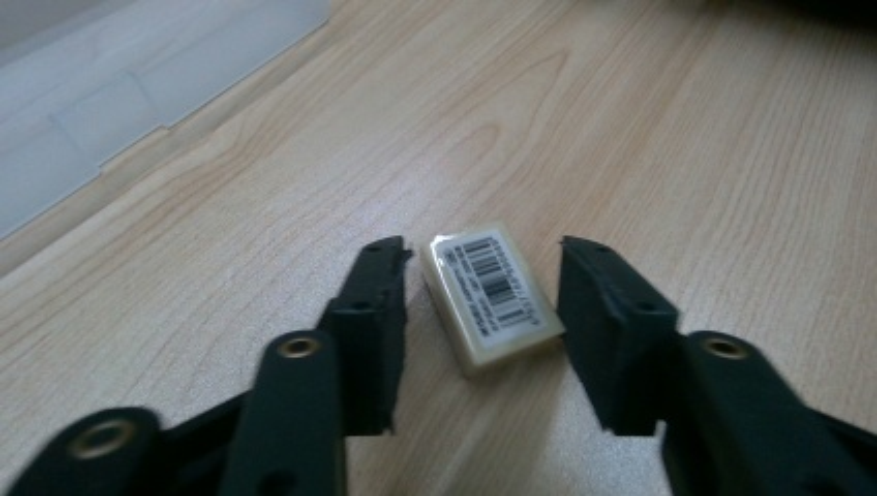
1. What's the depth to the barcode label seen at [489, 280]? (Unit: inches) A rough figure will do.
4 inches
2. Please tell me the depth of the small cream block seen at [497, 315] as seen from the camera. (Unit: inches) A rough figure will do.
4 inches
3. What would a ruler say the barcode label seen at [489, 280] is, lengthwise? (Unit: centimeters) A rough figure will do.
3 centimeters
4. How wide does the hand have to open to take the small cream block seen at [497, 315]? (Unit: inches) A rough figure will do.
1 inch
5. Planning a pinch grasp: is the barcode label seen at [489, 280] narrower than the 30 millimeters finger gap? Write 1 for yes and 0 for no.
1
